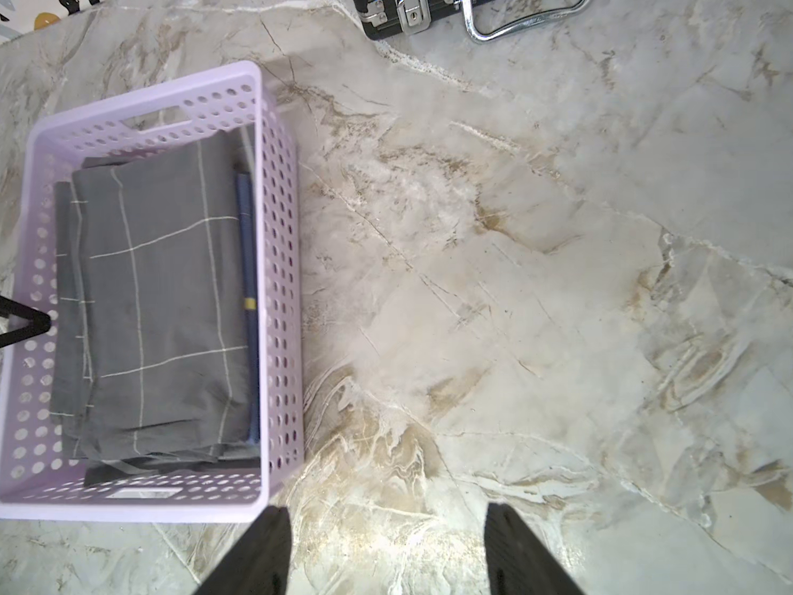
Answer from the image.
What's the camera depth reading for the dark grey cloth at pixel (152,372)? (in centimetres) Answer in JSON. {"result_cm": 30.4}
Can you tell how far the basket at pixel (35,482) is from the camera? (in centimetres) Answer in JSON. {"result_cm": 31.6}
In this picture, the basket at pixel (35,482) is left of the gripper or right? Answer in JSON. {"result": "left"}
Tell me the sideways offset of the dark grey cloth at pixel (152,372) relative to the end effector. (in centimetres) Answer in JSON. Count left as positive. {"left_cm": 20.2}
